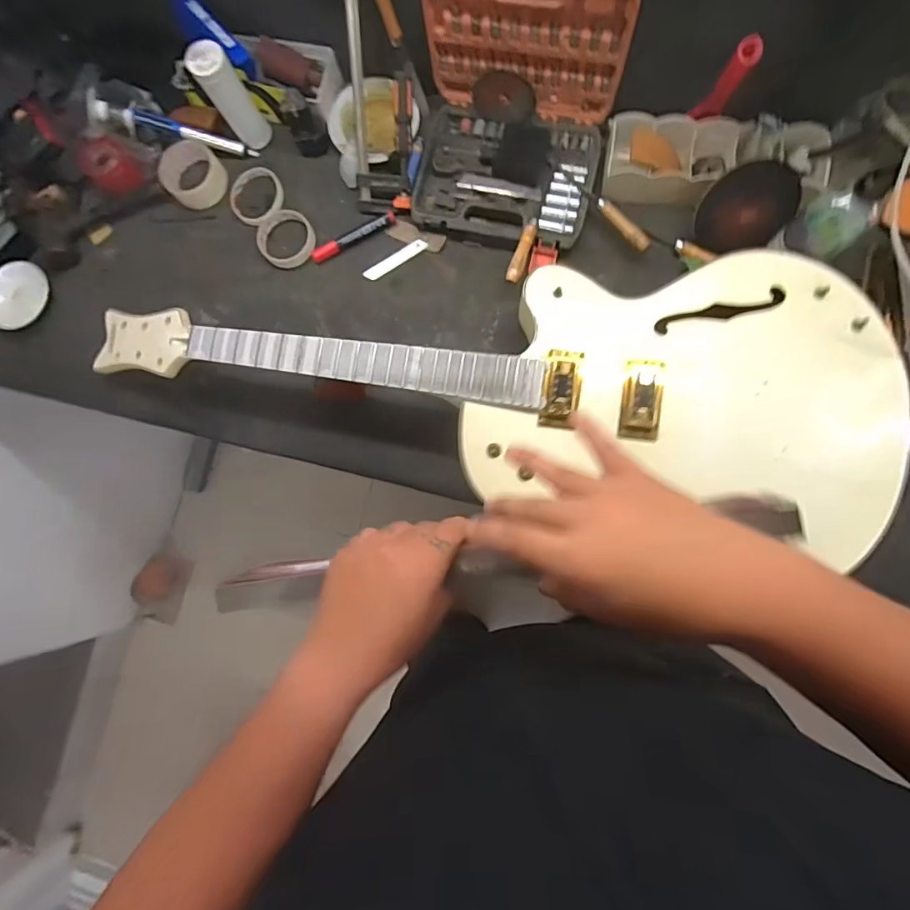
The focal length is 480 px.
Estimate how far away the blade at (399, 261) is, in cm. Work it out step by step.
Opposite edges: (365, 279), (426, 241)
Physical span ≈ 10.8 cm
Apparent span = √((426 − 365)² + (279 − 241)²) = 72 px
Distance from the camera = focal length × physical span ÷ apparent span = 480 × 10.8 ÷ 72 = 72.0 cm
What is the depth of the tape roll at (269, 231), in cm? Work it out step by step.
Opposite edges: (286, 208), (286, 270)
Physical span ≈ 9.4 cm
Apparent span = 270 − 208 = 62 px
Distance from the camera = focal length × physical span ÷ apparent span = 480 × 9.4 ÷ 62 = 72.8 cm
